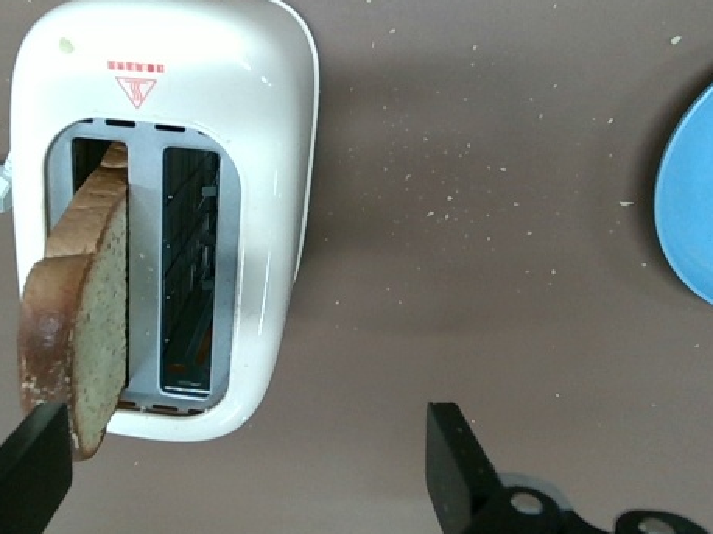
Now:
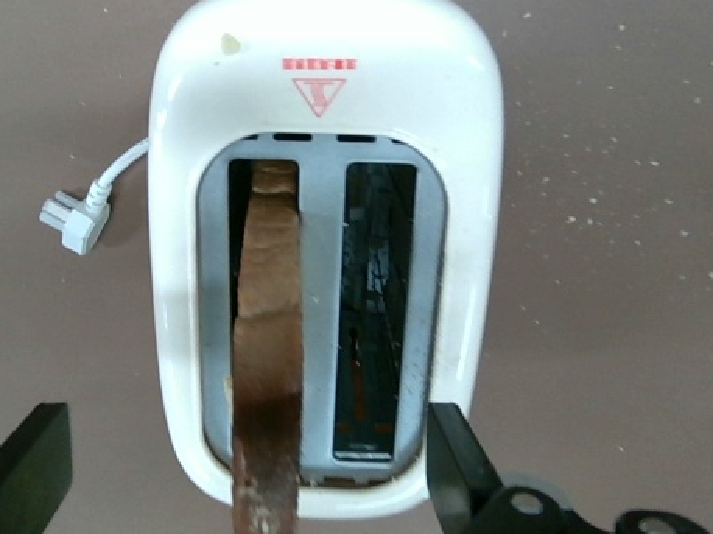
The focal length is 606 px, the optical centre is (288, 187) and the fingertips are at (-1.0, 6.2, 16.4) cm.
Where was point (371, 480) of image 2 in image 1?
[191, 410]
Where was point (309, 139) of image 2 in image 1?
[133, 125]
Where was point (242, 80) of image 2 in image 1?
[76, 75]
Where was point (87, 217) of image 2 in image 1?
[4, 179]
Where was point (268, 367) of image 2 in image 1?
[49, 294]
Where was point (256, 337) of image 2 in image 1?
[45, 271]
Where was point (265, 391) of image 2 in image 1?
[44, 312]
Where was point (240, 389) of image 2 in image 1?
[25, 311]
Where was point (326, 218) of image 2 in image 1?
[148, 190]
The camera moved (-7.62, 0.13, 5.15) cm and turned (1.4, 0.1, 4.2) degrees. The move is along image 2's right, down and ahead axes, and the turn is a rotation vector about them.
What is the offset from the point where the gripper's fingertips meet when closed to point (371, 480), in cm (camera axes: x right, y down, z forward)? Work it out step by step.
Match in image 1: (191, 410)
Lens distortion: small
Corrected for the turn = (191, 410) rotated by (-1.4, -0.1, -4.2) degrees = (206, 434)
Parallax in x = 206 - 371 = -165 px
Pixels from centre = 206 - 288 = -82 px
Depth = (focal length * move right - pixels from centre * move ahead) / parallax = (606 * (-7.62) - (-82) * 5.15) / (-165) = (-4617.72 - (-422.3)) / (-165) = -4195.42 / (-165) = 25.4 cm
Right of the camera = (x - centre x) * depth / focal length = (371 - 288) * 25.4 / 606 = 3.5 cm
Down from the camera = (y - centre y) * depth / focal length = (480 - 187) * 25.4 / 606 = 12.3 cm
Offset = (right, down, depth) - fingertips = (3.5, 12.3, 25.4) - (-1.0, 6.2, 16.4) = (4.5, 6.1, 9.0) cm
Would closing now pinch that exact spot? no
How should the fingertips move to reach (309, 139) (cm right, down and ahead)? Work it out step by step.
Match in image 1: (133, 125)
Lens distortion: small
Corrected for the turn = (133, 125) rotated by (-1.4, -0.1, -4.2) degrees = (129, 151)
Parallax in x = 129 - 309 = -180 px
Pixels from centre = 129 - 288 = -159 px
Depth = (focal length * move right - pixels from centre * move ahead) / parallax = (606 * (-7.62) - (-159) * 5.15) / (-180) = (-4617.72 - (-818.85)) / (-180) = -3798.87 / (-180) = 21.1 cm
Right of the camera = (x - centre x) * depth / focal length = (309 - 288) * 21.1 / 606 = 0.7 cm
Down from the camera = (y - centre y) * depth / focal length = (139 - 187) * 21.1 / 606 = -1.7 cm
Offset = (right, down, depth) - fingertips = (0.7, -1.7, 21.1) - (-1.0, 6.2, 16.4) = (1.7, -7.9, 4.7) cm
Would closing now pinch that exact spot? no
